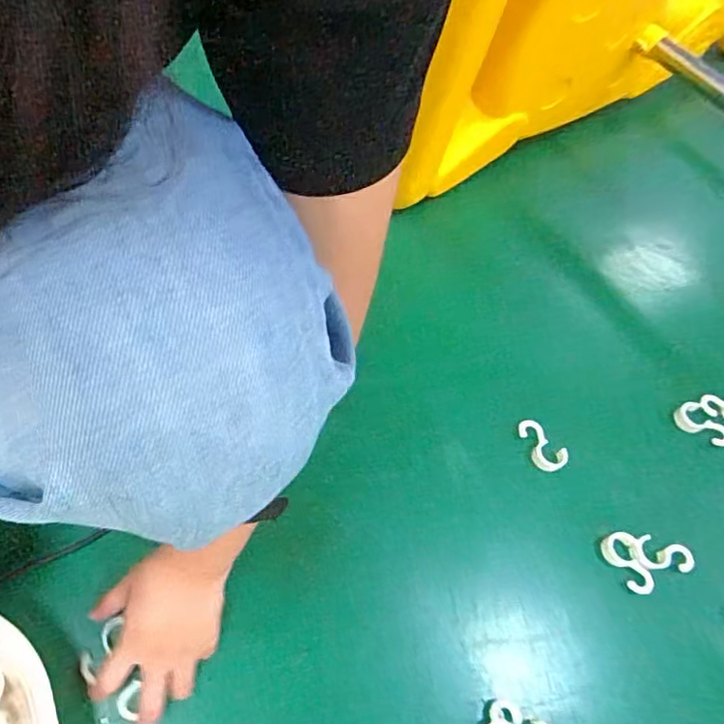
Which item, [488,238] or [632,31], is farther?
[488,238]

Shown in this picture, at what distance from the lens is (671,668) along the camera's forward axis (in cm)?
58.9

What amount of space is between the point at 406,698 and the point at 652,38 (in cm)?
82.8

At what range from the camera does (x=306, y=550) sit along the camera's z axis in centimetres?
56.2

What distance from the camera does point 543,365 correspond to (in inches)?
31.90

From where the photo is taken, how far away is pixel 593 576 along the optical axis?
0.622m

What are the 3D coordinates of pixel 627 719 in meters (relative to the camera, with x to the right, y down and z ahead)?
(0.218, 0.311, 0.550)

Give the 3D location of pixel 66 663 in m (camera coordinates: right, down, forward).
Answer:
(-0.256, 0.262, 0.447)

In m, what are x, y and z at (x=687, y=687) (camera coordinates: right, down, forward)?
(0.277, 0.293, 0.582)

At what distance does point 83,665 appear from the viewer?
17.55 inches

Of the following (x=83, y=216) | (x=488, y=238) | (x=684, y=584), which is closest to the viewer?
(x=83, y=216)

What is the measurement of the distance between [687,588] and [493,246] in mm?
539

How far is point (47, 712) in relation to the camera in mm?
365

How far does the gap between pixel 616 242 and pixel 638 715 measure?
70.6 cm

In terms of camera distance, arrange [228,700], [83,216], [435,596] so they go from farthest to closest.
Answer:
[435,596] → [228,700] → [83,216]

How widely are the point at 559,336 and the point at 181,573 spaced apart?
2.023 feet

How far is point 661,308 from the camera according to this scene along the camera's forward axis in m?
1.027

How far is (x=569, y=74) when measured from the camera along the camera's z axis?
81.6 centimetres

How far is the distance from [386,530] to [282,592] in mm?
123

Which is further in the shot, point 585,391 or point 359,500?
point 585,391

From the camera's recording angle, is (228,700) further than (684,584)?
No

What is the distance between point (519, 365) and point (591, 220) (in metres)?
0.368

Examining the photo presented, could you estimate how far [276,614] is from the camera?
1.734 feet
